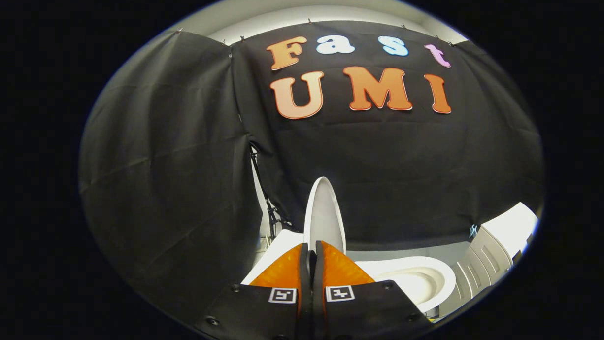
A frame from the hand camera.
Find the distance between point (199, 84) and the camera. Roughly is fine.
66 cm.
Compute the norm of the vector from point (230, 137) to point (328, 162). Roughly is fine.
65 cm.
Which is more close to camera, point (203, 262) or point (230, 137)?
Point (203, 262).
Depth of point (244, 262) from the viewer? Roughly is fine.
88 cm.
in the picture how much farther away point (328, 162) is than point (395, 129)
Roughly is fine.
20 cm.
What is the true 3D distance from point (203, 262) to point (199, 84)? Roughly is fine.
112 cm.
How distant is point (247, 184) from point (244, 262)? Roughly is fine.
63 cm.
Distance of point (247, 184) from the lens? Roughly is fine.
104 cm.
